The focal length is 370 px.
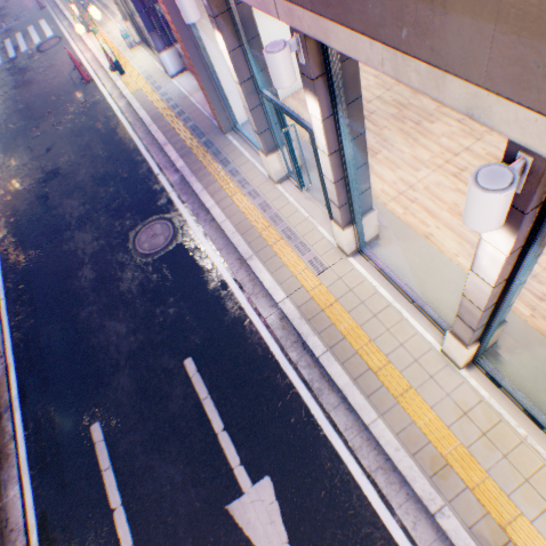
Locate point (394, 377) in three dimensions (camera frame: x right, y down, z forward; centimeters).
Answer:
(199, 170, 581)

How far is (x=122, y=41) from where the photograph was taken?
16.5 metres

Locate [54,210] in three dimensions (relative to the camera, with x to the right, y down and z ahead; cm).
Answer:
(-656, -186, 1146)

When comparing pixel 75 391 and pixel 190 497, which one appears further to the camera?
pixel 75 391

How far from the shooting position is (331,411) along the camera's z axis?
19.8 ft

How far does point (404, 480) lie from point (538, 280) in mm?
3956

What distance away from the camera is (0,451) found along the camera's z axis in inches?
295

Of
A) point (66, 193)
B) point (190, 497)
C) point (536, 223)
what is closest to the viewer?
point (536, 223)

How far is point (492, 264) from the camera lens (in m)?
3.36

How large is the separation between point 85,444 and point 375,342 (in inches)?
227

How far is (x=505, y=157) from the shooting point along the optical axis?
2520 millimetres

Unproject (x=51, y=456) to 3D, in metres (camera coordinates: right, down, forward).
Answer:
(-4.17, 3.49, 7.14)

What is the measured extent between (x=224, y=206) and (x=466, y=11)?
24.1 feet

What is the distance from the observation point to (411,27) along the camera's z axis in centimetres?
257

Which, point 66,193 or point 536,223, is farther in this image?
point 66,193

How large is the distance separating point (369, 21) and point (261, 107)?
4877mm

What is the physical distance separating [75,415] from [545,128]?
8533 millimetres

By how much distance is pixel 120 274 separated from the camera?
9192mm

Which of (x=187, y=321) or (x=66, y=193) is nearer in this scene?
(x=187, y=321)

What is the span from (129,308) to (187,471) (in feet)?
12.7

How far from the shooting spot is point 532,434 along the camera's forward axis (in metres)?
4.87

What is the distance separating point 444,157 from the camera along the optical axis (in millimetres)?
7942

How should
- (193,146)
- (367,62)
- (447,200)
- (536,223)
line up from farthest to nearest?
(193,146) → (447,200) → (367,62) → (536,223)
